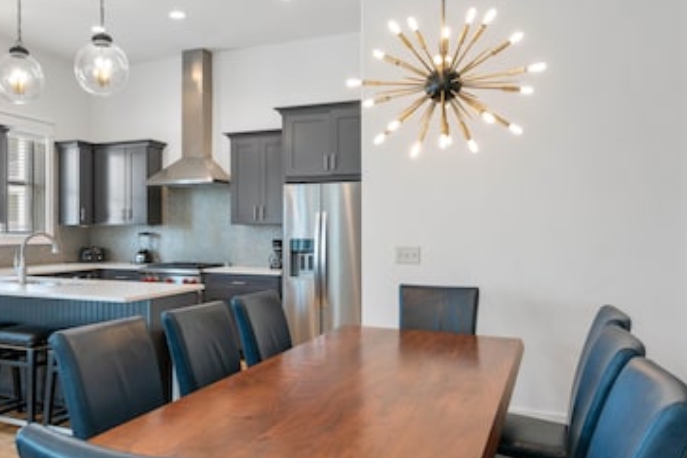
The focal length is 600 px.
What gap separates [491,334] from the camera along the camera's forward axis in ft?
12.9

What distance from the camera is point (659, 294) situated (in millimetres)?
3714

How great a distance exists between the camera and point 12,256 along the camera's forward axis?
231 inches

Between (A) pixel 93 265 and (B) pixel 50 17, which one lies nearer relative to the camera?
(B) pixel 50 17

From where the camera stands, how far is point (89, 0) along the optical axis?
485cm

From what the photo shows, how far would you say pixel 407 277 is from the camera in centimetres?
410

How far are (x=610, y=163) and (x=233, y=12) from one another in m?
3.40

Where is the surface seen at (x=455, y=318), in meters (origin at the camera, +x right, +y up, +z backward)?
(0.59, -0.49, -3.40)

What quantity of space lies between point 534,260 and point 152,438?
2.92 meters

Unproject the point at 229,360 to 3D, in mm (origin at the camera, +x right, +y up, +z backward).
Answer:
(-489, -559, -2512)

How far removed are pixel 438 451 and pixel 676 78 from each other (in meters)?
3.04

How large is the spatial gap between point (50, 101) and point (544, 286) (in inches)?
215

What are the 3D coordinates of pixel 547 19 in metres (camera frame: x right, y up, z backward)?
(1.21, 1.27, -3.87)

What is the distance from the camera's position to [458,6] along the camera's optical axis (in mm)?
4010

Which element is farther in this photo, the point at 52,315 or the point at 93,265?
the point at 93,265

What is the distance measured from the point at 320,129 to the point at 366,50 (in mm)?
1450

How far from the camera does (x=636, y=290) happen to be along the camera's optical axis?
3740 millimetres

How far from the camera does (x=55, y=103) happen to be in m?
6.44

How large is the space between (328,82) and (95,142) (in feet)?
9.74

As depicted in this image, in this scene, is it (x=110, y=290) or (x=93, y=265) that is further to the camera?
(x=93, y=265)

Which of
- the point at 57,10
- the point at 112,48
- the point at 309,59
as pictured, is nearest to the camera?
the point at 112,48

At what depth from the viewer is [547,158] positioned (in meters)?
3.87

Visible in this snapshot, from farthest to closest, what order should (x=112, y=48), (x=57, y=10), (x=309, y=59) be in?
1. (x=309, y=59)
2. (x=57, y=10)
3. (x=112, y=48)
